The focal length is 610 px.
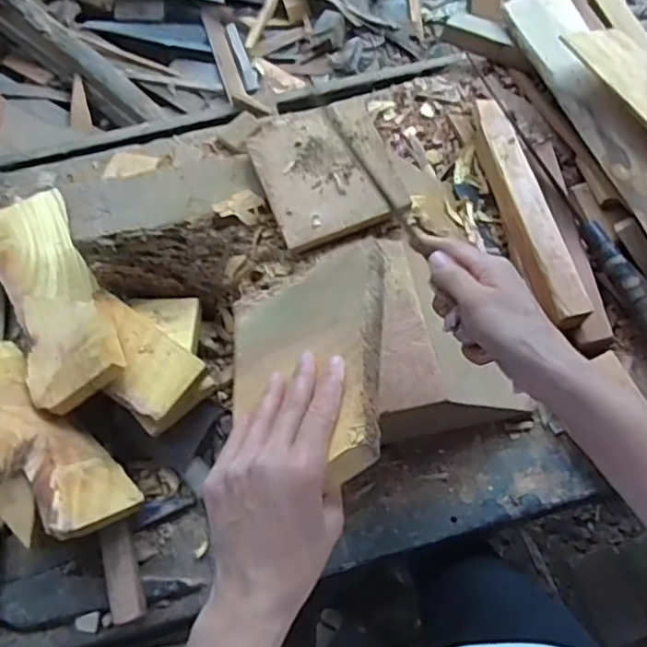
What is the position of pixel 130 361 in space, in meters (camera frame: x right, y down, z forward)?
(-0.204, 0.040, 0.651)

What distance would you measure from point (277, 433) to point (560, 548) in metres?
1.101

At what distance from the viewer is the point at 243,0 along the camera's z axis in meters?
1.728

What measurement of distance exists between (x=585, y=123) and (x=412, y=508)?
0.543 metres

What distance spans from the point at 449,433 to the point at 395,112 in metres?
0.478

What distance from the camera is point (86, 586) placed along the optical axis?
64.9 cm

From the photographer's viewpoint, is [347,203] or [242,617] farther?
[347,203]

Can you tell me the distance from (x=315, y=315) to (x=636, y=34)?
0.736m

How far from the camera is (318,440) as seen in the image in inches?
14.07

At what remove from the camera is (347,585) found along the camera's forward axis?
4.043 ft

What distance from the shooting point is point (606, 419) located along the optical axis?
1.213 ft

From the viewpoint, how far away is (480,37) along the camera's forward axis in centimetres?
91.5

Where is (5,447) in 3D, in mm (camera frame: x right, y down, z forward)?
(-298, 116, 579)

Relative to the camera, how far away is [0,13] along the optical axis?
150.0 cm

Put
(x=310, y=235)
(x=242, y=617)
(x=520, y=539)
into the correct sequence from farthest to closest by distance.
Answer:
(x=520, y=539), (x=310, y=235), (x=242, y=617)

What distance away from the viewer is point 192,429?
70.3 cm

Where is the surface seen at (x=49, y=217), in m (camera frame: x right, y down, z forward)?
(-0.346, -0.134, 0.775)

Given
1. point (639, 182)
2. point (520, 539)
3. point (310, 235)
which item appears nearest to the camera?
point (310, 235)

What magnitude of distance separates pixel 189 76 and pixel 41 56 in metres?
0.361

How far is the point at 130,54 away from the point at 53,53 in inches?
7.65

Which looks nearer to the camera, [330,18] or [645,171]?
[645,171]

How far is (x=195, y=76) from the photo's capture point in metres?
1.608
